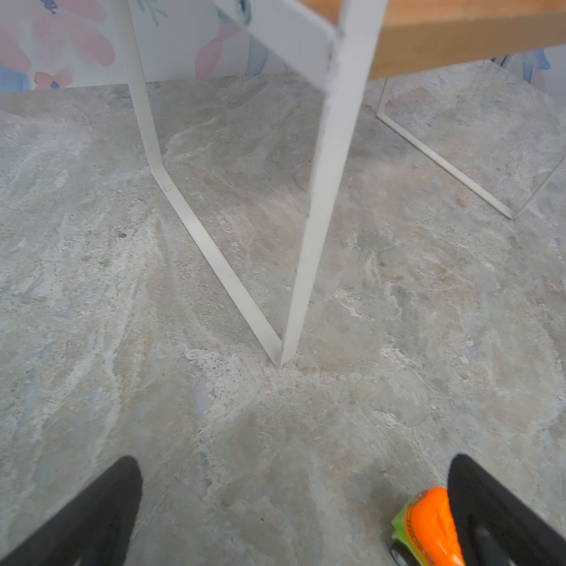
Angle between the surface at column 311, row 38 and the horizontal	84 degrees
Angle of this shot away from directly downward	38 degrees
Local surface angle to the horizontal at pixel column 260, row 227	0 degrees
